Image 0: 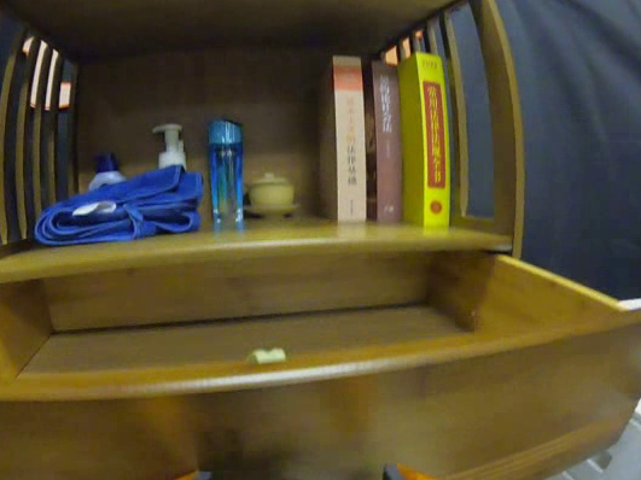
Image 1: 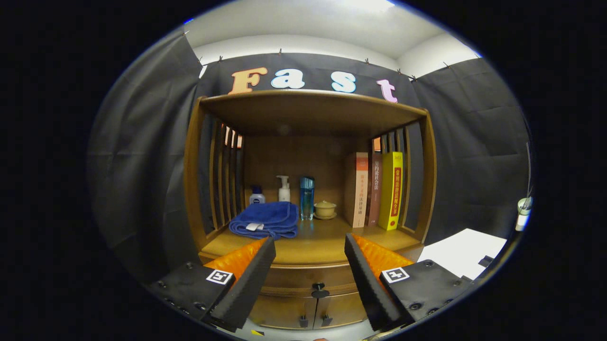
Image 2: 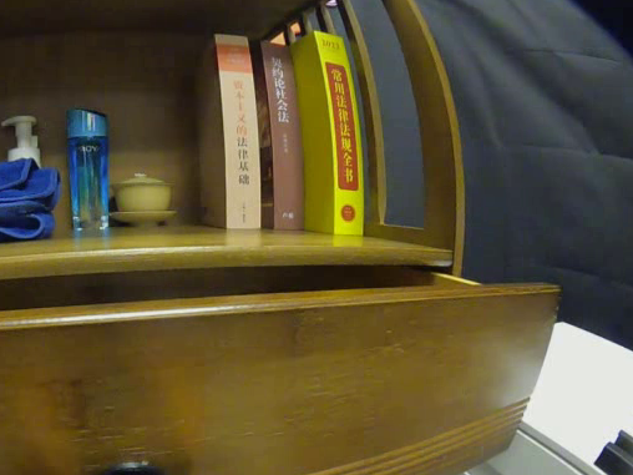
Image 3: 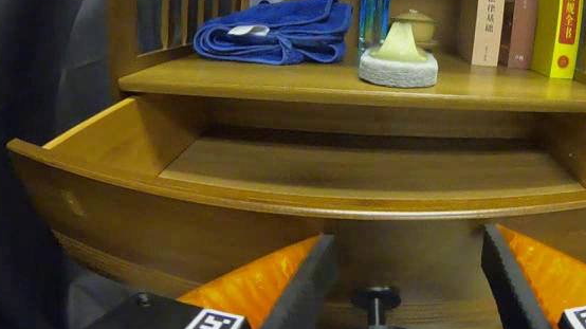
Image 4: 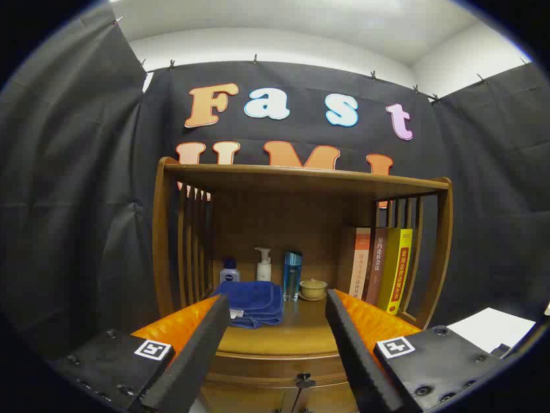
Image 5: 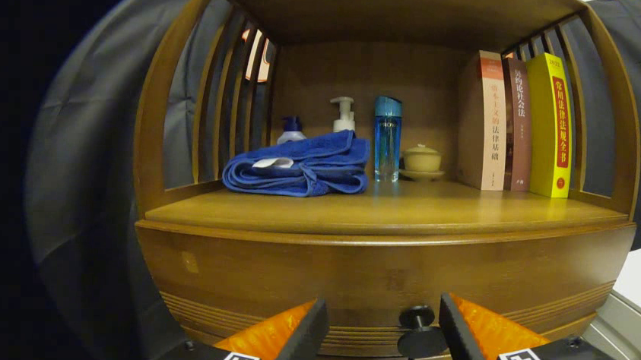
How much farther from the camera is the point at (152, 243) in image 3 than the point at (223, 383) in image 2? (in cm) 5.4 cm
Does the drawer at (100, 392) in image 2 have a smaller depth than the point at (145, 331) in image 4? no
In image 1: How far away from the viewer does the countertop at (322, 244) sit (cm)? about 36.2 cm
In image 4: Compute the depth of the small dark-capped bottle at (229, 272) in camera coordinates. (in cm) about 63.2 cm
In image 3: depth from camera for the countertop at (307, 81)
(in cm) about 31.3 cm
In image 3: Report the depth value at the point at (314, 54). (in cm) about 39.7 cm
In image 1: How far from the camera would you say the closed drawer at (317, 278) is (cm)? about 26.9 cm
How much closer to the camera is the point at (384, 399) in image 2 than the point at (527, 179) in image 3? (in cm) 16.1 cm
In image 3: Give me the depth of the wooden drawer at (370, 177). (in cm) about 38.3 cm
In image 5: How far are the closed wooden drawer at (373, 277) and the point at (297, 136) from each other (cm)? about 39.9 cm
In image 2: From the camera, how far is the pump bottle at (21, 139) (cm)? about 43.0 cm
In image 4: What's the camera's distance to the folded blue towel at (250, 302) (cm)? about 46.6 cm
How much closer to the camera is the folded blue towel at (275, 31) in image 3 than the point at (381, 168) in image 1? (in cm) 8.4 cm
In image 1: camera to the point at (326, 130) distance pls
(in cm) about 54.2 cm
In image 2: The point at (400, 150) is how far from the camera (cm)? about 113.0 cm
